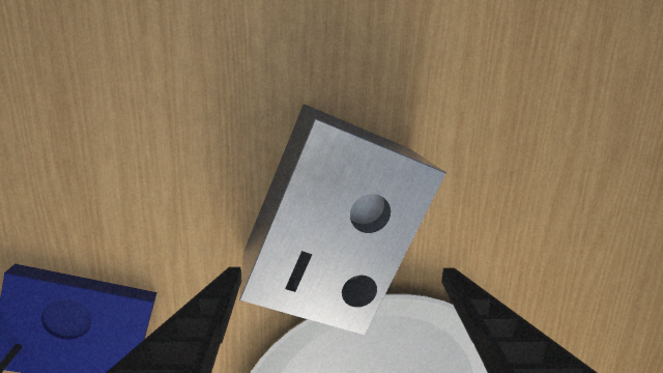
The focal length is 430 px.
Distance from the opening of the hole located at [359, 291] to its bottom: 1.2 inches
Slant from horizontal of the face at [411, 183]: 0 degrees
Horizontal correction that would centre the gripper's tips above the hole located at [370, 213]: 1.1 inches
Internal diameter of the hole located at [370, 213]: 0.9 inches
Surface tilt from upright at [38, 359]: 90 degrees
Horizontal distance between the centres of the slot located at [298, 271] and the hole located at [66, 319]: 5.9 inches
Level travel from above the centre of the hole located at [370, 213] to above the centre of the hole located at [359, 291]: 1.8 inches
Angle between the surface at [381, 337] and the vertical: 90 degrees
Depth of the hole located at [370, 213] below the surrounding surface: 0.5 inches
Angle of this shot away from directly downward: 20 degrees
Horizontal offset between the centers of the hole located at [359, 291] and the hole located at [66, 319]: 7.0 inches
